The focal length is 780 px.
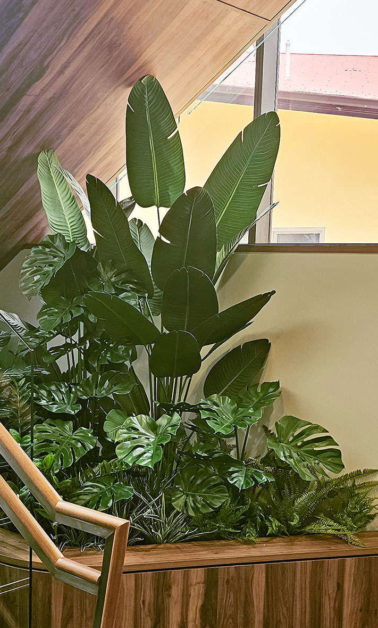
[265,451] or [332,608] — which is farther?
[265,451]

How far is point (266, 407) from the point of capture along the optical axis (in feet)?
13.7

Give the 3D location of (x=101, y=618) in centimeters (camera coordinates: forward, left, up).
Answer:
(239, 27, -95)

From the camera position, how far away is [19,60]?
3558 millimetres

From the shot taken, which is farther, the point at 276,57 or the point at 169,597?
the point at 276,57

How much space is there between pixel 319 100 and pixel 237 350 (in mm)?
1324

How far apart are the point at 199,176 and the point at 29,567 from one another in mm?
2587

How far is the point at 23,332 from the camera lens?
3992mm

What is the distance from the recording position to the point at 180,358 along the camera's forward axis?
3.47 m

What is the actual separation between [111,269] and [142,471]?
98cm

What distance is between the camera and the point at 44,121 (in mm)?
3997

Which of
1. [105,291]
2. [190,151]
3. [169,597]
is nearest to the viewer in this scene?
[169,597]

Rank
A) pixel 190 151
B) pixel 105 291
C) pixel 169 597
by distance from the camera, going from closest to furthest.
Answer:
pixel 169 597
pixel 105 291
pixel 190 151

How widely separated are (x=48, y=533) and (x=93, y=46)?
2206mm

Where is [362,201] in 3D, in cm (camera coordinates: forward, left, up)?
(383, -83, 54)

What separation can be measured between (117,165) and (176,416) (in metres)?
1.91

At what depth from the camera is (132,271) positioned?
146 inches

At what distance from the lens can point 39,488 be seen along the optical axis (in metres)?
2.60

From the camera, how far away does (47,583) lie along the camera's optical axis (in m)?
3.03

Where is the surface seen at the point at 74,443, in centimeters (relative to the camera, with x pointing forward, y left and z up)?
(339, 50, -57)

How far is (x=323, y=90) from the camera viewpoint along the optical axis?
13.1 feet

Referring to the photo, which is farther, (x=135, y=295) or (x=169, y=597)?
(x=135, y=295)

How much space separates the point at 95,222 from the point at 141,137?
438 mm
